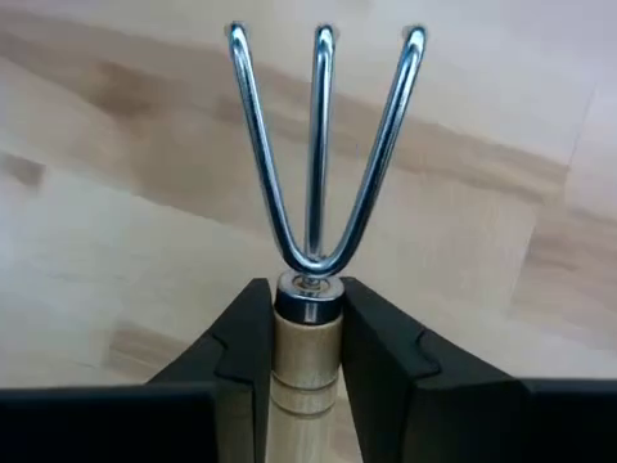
The depth at the three-pronged fork at 321,148 is 9.5cm.
The camera sees the spot at 508,133 at a depth of 15.0cm.
From the look of it, the spot at 215,419 is 3.3cm from the camera.
